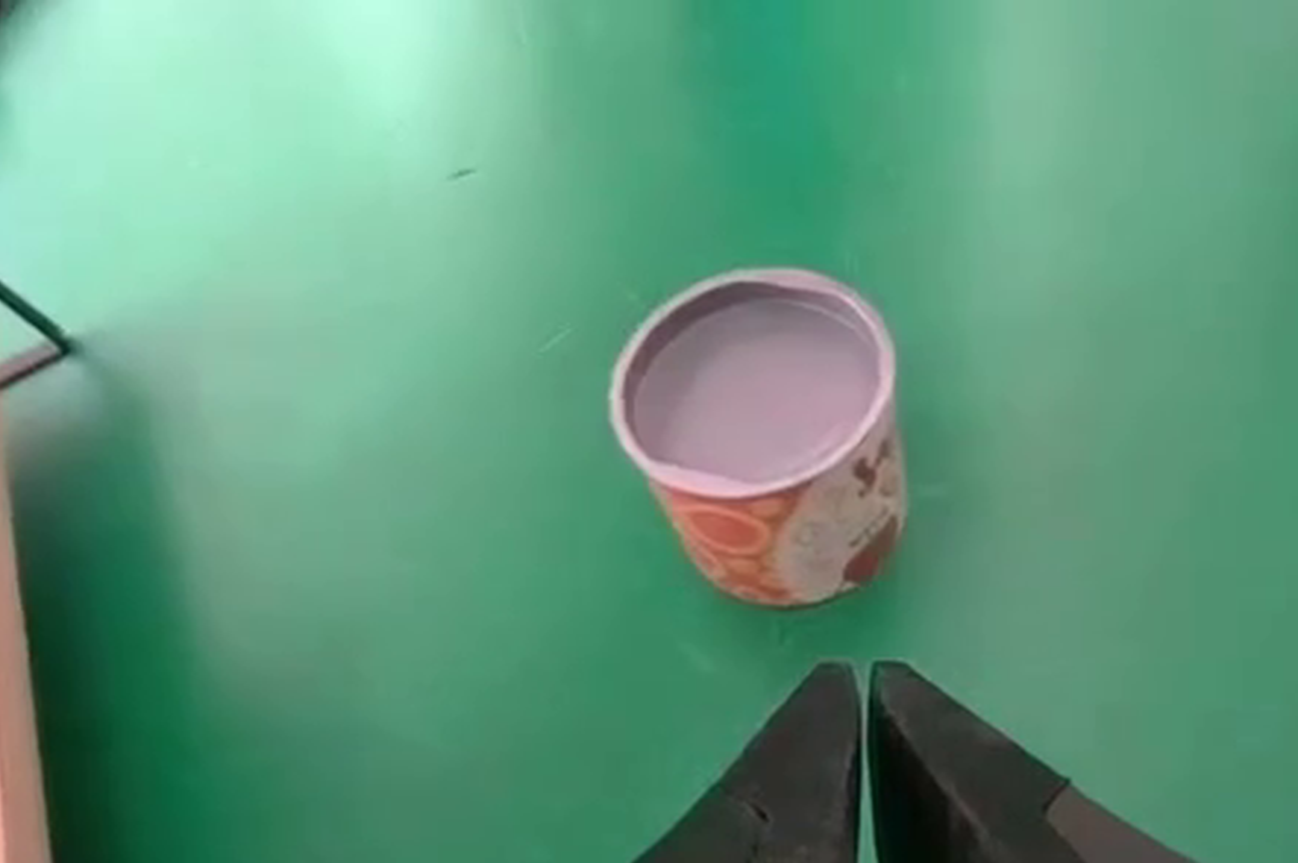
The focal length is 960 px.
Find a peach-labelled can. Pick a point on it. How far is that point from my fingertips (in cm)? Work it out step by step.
Where the fingertips would meet: pixel (863, 703), depth ≈ 11.0 cm
Peach-labelled can: pixel (756, 365), depth ≈ 22.0 cm
Ahead = object depth - fingertip depth = 22.0 - 11.0 = 11.0 cm
Right of the fingertips ≈ -1.4 cm
Down from the fingertips ≈ -5.9 cm
Distance = sqrt(ahead^2 + right^2 + down^2) = sqrt(11.0^2 + (-1.4)^2 + (-5.9)^2) = 12.6 cm
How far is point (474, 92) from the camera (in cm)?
38.3
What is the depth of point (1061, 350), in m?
0.273
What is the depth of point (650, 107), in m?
0.360
